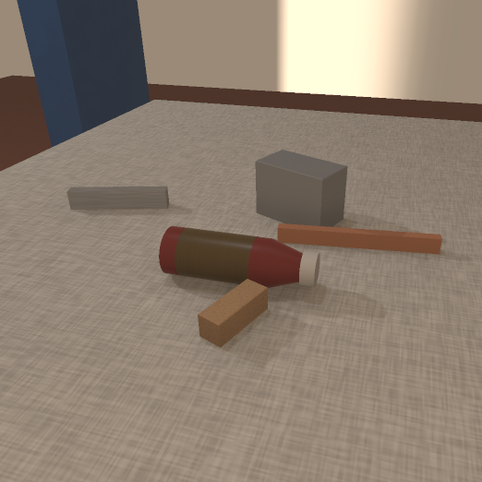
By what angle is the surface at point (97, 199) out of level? Roughly 90 deg.
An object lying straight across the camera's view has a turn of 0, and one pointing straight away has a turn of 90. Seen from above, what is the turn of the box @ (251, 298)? Roughly 50 deg.
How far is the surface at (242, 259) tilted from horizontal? Roughly 57 deg.
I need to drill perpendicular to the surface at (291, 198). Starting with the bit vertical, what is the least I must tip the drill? Roughly 90 deg.
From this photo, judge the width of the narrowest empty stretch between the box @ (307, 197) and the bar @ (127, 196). Roughly 10.9 centimeters.
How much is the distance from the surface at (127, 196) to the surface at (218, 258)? Roughly 20.9 centimeters.
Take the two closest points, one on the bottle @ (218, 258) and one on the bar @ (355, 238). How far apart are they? Roughly 5.4 centimeters.
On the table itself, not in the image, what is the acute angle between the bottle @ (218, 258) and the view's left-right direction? Roughly 18 deg.
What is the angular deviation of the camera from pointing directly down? Roughly 60 deg.
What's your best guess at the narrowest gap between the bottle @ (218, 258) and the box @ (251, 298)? Roughly 0.5 centimeters.
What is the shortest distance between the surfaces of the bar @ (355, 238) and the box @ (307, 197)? Roughly 0.9 centimeters.
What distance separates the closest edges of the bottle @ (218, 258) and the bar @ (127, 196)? Roughly 11.9 centimeters.
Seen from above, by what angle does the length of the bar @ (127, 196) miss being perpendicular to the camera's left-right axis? Roughly 87 deg.
